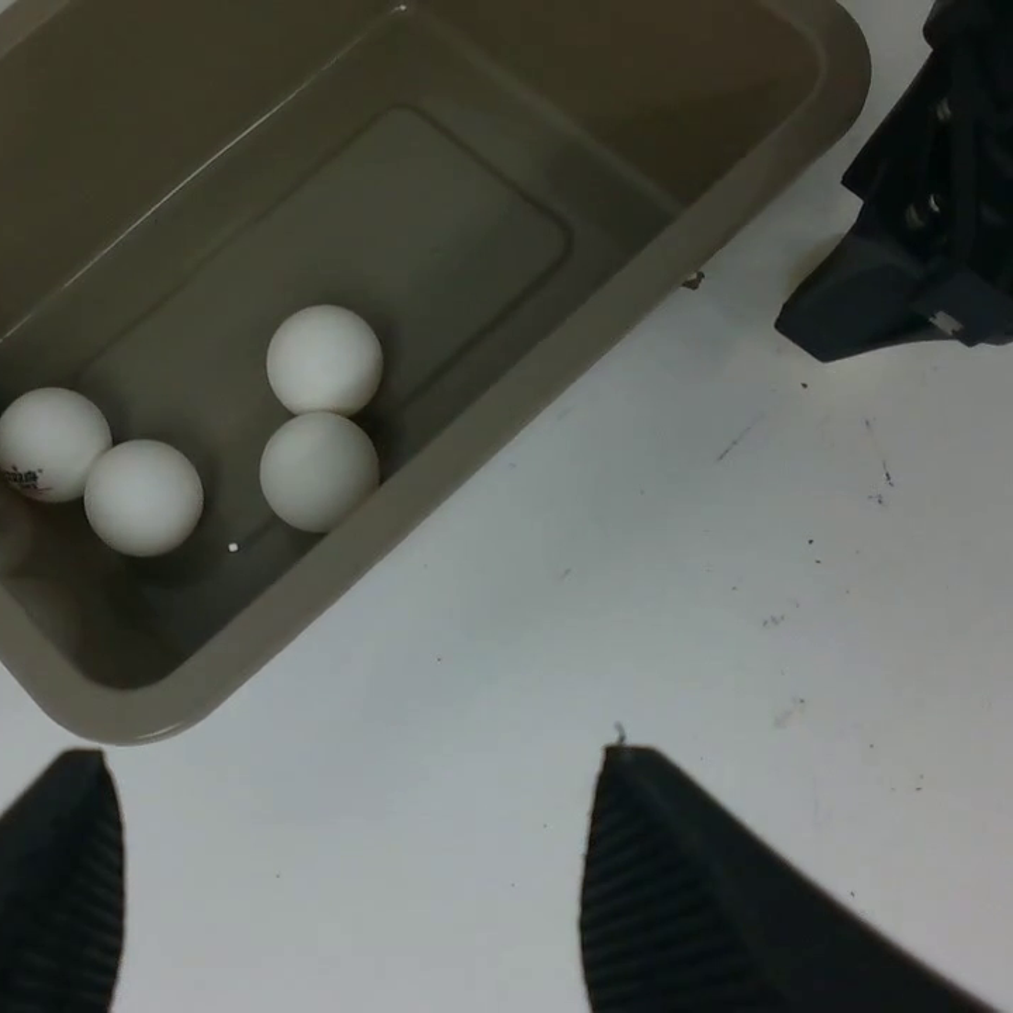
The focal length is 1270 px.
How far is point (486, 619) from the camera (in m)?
0.424
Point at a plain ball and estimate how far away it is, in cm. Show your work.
Location: (145, 494)
Endpoints: (85, 498), (203, 498)
Size in pixels = 203 - 85 = 118 px
Actual size ≈ 3.9 cm
Depth = focal length × actual size / size in pixels = 1270 × 3.9 / 118 = 42.0 cm
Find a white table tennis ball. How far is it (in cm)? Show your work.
Location: (327, 346)
Endpoints: (268, 360), (381, 360)
Size in pixels = 381 - 268 = 113 px
Actual size ≈ 3.9 cm
Depth = focal length × actual size / size in pixels = 1270 × 3.9 / 113 = 43.8 cm
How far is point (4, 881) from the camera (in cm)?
9.0
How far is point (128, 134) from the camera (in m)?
0.464
